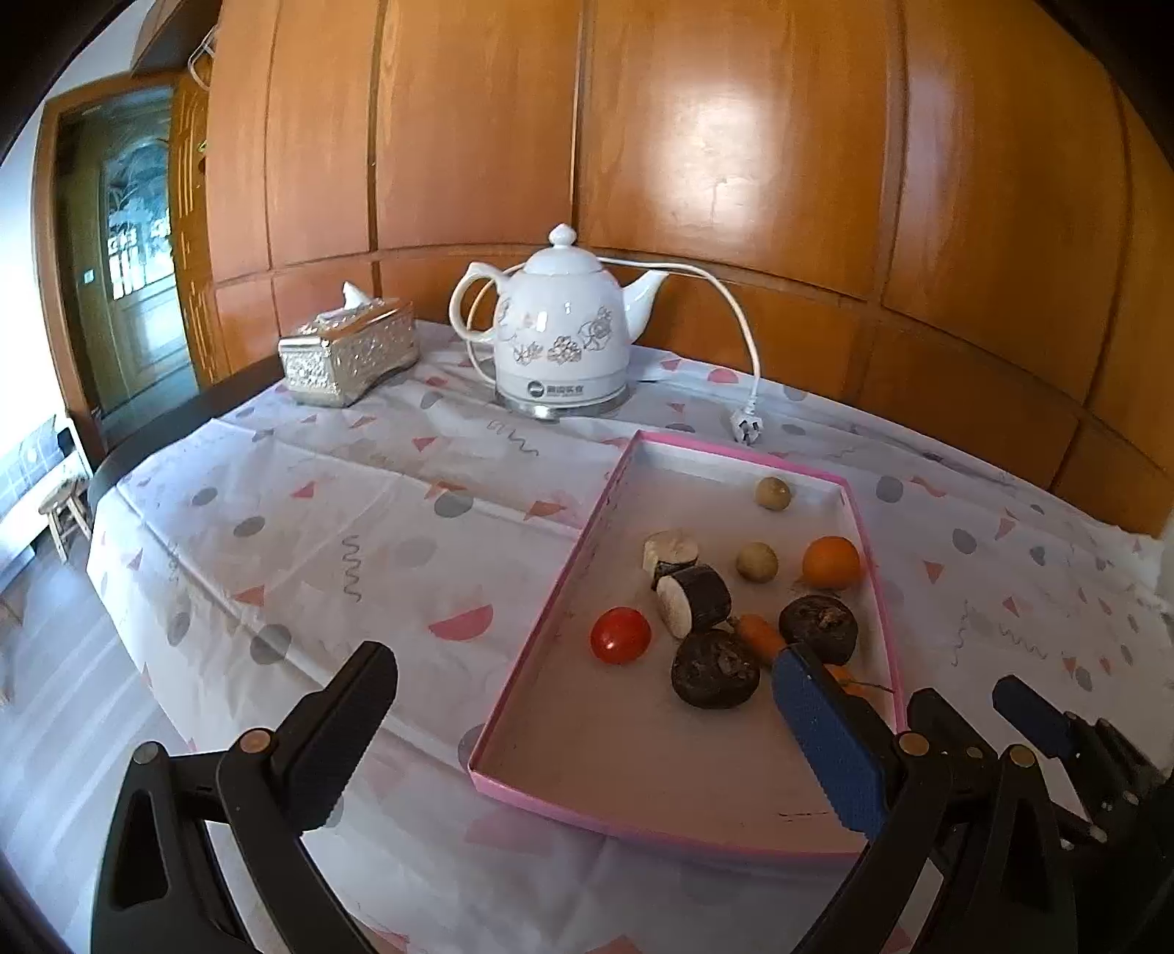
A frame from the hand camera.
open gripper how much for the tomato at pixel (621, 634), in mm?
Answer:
31 millimeters.
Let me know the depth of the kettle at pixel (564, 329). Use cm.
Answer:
40.9 centimeters.
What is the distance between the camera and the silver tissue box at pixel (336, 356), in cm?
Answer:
45.3 centimeters.
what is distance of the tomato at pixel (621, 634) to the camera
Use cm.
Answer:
21.7 centimeters.
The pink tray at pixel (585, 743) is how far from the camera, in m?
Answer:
0.188 meters.
